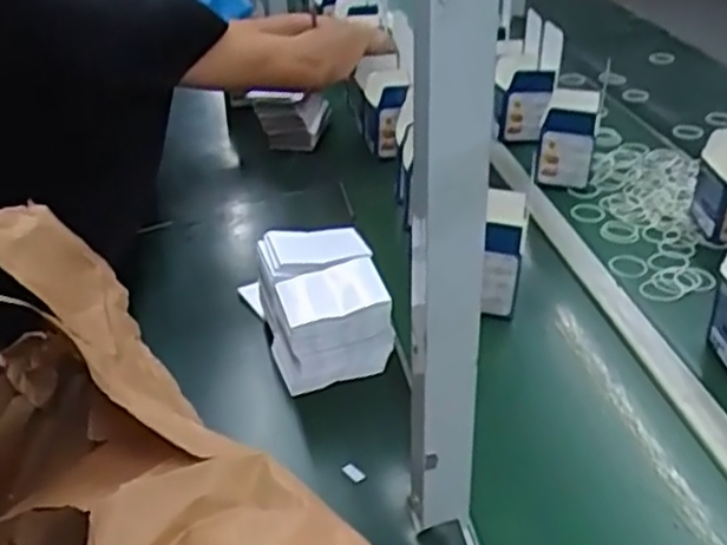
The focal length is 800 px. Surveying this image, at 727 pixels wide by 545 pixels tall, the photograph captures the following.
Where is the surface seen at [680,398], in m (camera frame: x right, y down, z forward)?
(0.316, 0.126, 0.822)

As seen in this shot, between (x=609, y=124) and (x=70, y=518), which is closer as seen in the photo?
(x=70, y=518)

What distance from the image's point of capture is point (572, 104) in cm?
111.9

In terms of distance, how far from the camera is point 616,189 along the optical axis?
114.9 cm

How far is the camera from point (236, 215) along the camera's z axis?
3.686ft

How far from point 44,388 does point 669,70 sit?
1.24 m

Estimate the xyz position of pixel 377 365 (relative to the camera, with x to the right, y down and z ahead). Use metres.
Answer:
(0.014, 0.098, 0.849)

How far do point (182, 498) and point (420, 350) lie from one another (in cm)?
20.0

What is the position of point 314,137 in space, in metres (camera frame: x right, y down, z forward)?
(-0.077, -0.212, 1.258)

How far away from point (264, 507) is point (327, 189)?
2.239ft

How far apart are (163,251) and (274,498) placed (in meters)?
0.56

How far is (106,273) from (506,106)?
712mm

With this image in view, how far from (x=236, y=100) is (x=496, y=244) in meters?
0.68

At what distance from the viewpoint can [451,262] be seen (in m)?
0.54

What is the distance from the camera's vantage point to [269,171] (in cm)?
128.3

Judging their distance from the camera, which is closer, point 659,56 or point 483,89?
point 483,89

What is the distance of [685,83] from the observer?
1.50 m

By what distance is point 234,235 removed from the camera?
1.09 m

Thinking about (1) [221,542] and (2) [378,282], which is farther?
(2) [378,282]

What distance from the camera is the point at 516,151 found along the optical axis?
1278 millimetres

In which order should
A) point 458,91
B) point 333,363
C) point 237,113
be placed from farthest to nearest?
point 237,113
point 333,363
point 458,91

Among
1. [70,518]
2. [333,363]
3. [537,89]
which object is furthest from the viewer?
[537,89]

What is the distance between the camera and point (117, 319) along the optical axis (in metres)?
0.72
